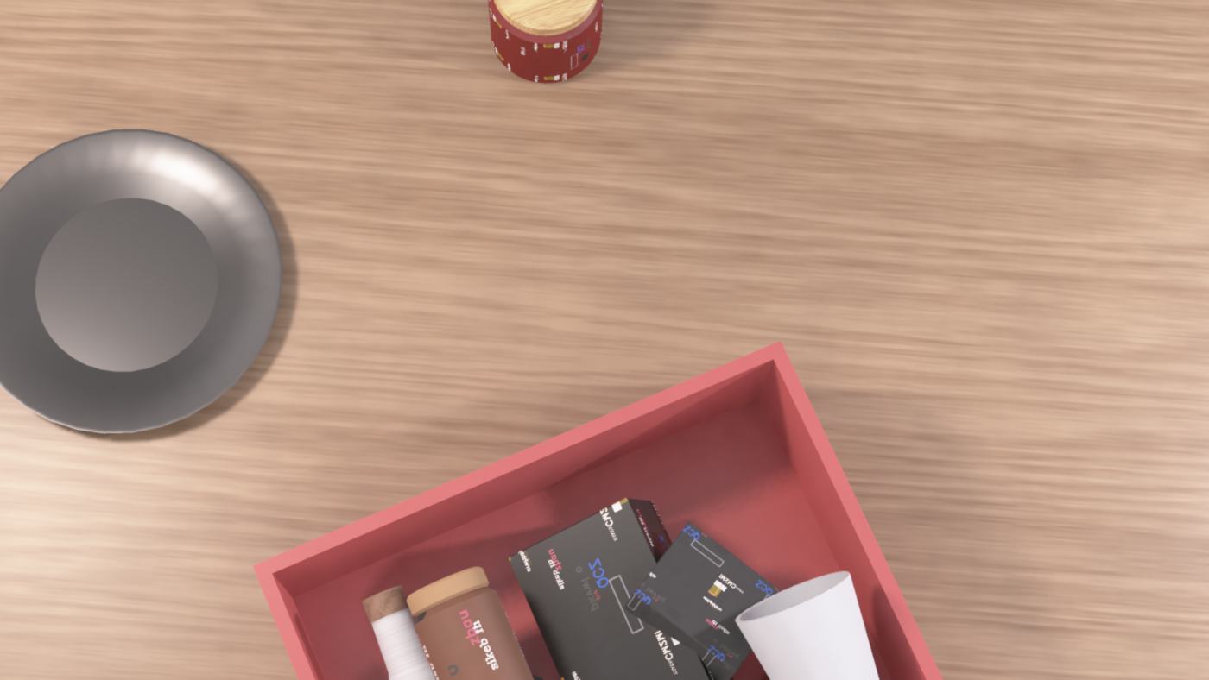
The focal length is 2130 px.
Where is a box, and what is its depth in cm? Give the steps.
Position in the image: (701, 599)
Edge pixels: (656, 564), (738, 627)
Span in the image = √((738 − 656)² + (627 − 564)²) = 103 px
Real span ≈ 7.1 cm
Depth = focal length × real span / span in the image = 2130 × 7.1 / 103 = 146.8 cm
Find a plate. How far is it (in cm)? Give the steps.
Position in the image: (132, 280)
Edge pixels: (141, 129), (141, 431)
Span in the image = 431 − 129 = 302 px
Real span ≈ 23.9 cm
Depth = focal length × real span / span in the image = 2130 × 23.9 / 302 = 168.6 cm
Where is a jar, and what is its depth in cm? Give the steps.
Position in the image: (466, 630)
Edge pixels: (425, 655), (507, 620)
Span in the image = √((507 − 425)² + (655 − 620)²) = 89 px
Real span ≈ 6.1 cm
Depth = focal length × real span / span in the image = 2130 × 6.1 / 89 = 146.0 cm
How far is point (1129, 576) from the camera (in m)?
1.592
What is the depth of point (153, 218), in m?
1.645
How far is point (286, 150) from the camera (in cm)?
166.6
